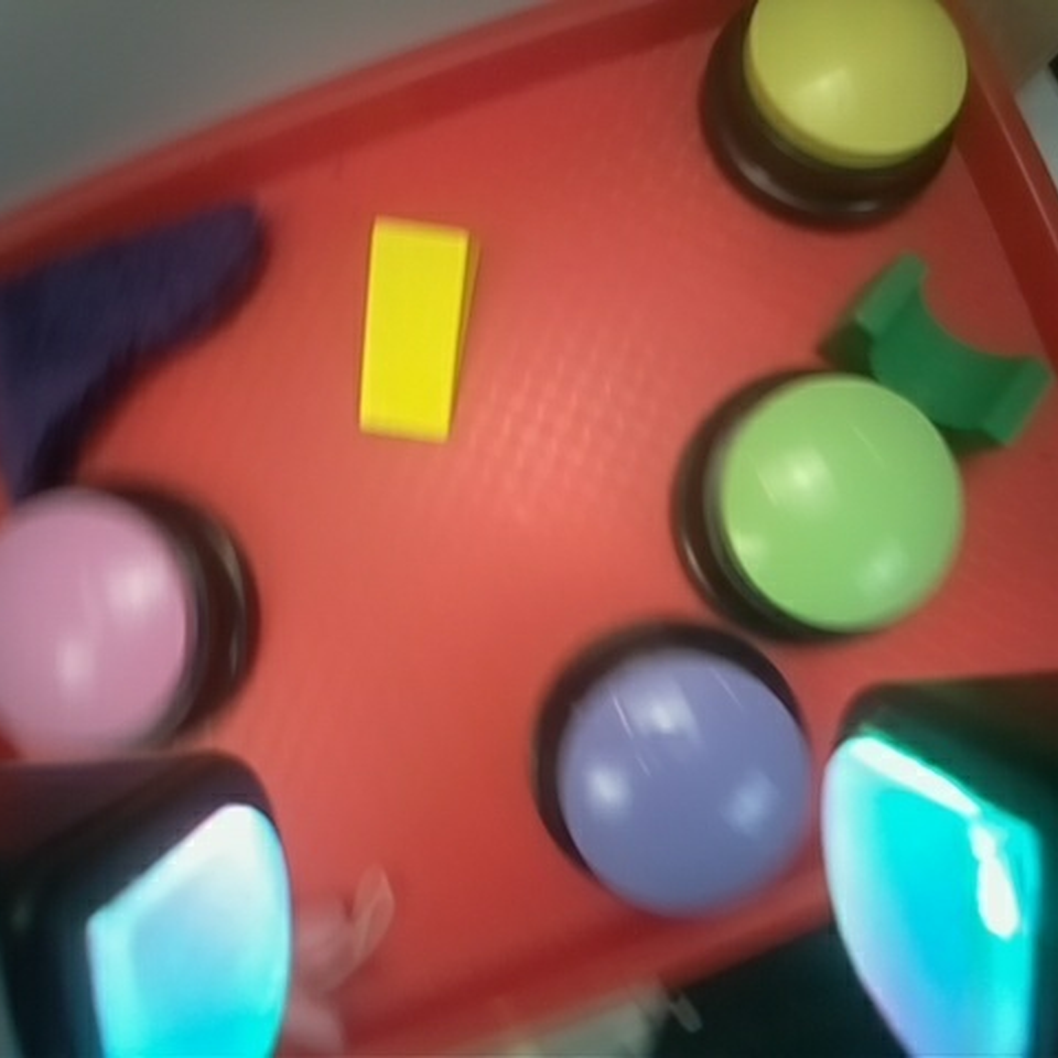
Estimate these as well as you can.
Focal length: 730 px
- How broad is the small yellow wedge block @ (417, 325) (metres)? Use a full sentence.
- Side to side, the width of the small yellow wedge block @ (417, 325) is about 0.030 m.
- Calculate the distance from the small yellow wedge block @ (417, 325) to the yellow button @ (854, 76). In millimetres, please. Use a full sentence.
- A string stretched from the small yellow wedge block @ (417, 325) to the yellow button @ (854, 76) would measure 150 mm.
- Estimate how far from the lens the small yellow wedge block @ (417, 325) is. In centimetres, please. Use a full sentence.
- From the lens, the small yellow wedge block @ (417, 325) is about 22.1 cm away.
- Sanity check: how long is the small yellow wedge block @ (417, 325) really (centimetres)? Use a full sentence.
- Measured along its longest side, the small yellow wedge block @ (417, 325) is about 6.4 cm.
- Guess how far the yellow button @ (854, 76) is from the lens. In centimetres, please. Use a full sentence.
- The range from the camera to the yellow button @ (854, 76) is 20.6 cm.
